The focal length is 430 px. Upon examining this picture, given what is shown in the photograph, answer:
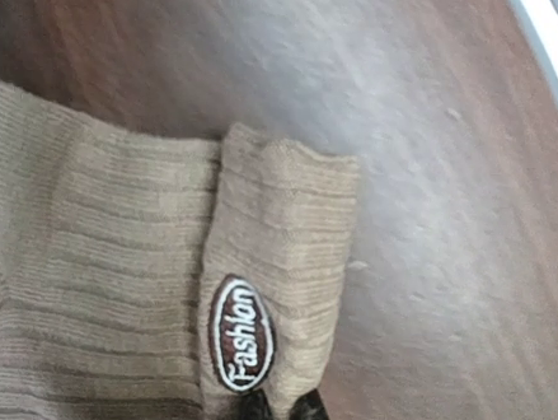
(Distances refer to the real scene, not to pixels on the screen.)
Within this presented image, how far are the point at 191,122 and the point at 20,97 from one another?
1.59 inches

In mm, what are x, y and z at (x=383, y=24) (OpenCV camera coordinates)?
(26, -45, 96)

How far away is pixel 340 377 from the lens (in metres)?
0.105

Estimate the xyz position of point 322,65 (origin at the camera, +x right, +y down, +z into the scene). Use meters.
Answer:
(0.010, -0.034, 0.096)

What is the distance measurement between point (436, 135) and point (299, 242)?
49 millimetres

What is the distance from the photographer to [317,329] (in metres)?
0.082

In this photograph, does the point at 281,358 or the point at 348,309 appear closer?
the point at 281,358

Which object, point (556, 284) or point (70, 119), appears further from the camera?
point (556, 284)

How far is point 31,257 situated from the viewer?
87 mm

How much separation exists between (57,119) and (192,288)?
49mm

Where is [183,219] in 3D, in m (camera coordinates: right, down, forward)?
(-0.020, 0.002, 0.090)

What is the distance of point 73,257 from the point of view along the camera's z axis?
0.291 ft

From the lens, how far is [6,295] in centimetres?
8.8

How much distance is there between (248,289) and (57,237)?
0.045 meters

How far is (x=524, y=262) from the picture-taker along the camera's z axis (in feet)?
0.353

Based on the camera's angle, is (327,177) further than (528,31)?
No

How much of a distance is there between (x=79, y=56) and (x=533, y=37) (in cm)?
12.2

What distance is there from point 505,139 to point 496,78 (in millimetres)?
17

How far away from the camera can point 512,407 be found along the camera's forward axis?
113mm

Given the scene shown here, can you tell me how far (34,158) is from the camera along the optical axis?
0.085 metres

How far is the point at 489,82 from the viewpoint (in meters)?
0.101
